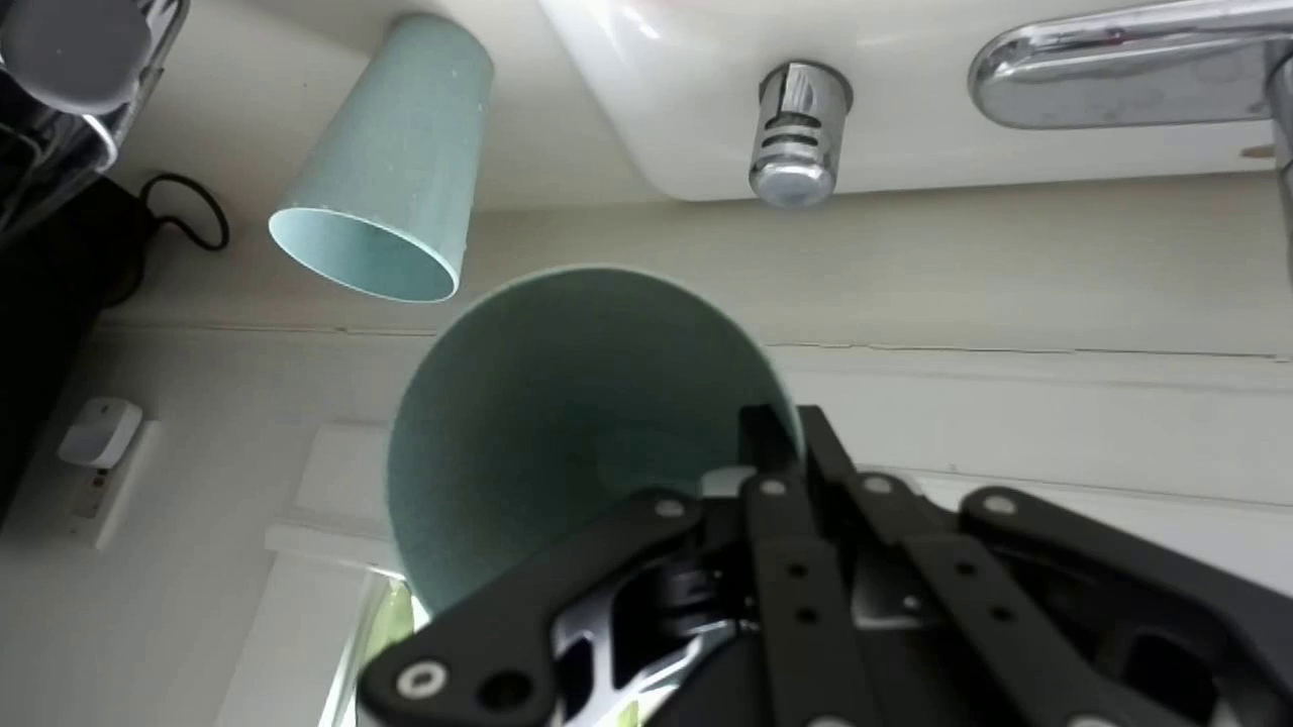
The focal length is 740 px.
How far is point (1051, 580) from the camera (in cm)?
11.2
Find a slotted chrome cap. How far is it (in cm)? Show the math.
Location: (798, 135)
Edges: (791, 206), (810, 61)
Size in the image = √((810 - 791)² + (206 - 61)²) = 146 px
Real size ≈ 6.7 cm
Distance from the camera = focal length × real size / size in the image = 740 × 6.7 / 146 = 34.0 cm
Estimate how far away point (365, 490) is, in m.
0.537
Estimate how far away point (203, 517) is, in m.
0.596
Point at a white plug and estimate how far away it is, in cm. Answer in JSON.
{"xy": [101, 432], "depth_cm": 64.5}
